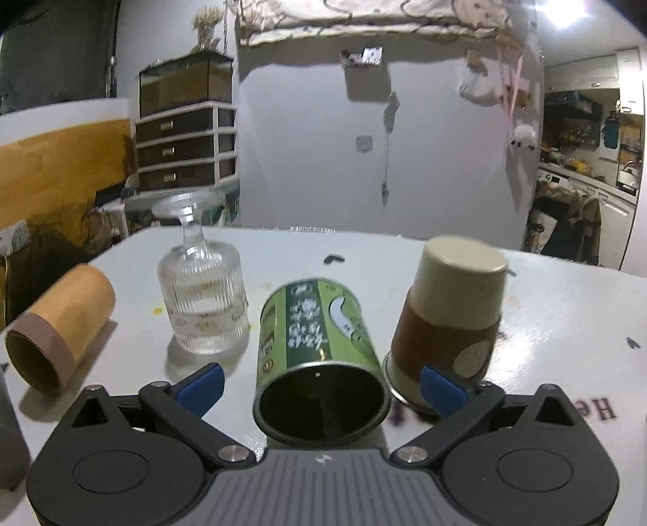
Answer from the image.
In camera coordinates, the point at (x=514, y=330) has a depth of 10 in.
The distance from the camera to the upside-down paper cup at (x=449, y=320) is 6 in.
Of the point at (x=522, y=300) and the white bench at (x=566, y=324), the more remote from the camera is the point at (x=522, y=300).
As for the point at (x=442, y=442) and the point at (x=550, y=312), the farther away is the point at (x=550, y=312).
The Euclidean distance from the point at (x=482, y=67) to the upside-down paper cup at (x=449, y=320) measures 41 in.
